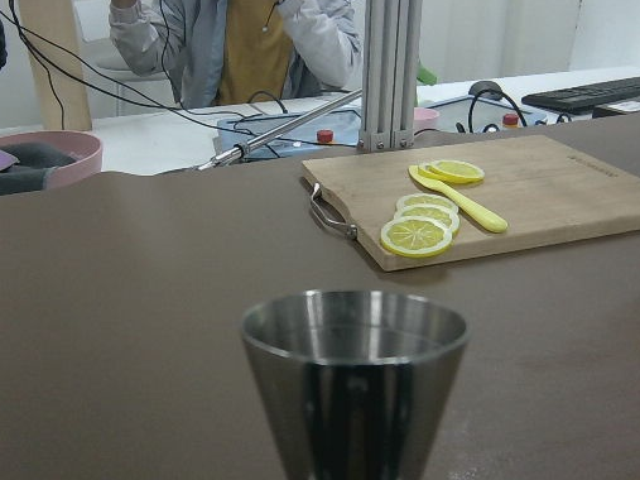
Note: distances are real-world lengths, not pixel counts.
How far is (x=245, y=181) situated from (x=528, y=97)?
3.080 feet

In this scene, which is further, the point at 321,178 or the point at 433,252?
the point at 321,178

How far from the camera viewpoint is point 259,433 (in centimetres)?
33.1

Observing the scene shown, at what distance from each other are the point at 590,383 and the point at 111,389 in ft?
0.968

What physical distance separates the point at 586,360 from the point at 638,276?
0.135 m

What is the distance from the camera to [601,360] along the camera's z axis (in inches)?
15.30

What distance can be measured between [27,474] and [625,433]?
1.060 ft

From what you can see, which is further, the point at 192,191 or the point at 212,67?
the point at 212,67

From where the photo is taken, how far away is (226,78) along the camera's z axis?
1.501 meters

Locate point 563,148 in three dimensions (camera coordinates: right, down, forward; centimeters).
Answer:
(29.4, -11.1, 71.5)

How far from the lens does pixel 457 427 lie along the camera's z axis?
33.6 centimetres

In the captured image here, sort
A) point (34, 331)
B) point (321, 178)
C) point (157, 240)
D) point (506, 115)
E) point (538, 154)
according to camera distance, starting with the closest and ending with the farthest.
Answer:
point (34, 331)
point (157, 240)
point (321, 178)
point (538, 154)
point (506, 115)

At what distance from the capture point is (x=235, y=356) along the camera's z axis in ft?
1.278

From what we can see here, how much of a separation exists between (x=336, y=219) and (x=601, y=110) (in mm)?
757

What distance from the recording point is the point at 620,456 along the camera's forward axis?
31.8 centimetres

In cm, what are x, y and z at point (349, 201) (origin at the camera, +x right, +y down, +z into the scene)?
(2.8, -3.8, 57.1)

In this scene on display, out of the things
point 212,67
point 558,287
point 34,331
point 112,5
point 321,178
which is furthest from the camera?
point 212,67

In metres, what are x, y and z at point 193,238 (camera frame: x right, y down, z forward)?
(-0.116, -0.002, 0.539)

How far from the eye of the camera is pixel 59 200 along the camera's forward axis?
2.020 ft

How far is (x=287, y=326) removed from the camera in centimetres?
14.4

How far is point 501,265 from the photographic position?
0.496 m

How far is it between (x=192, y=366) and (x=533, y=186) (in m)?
0.401

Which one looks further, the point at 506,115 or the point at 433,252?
the point at 506,115
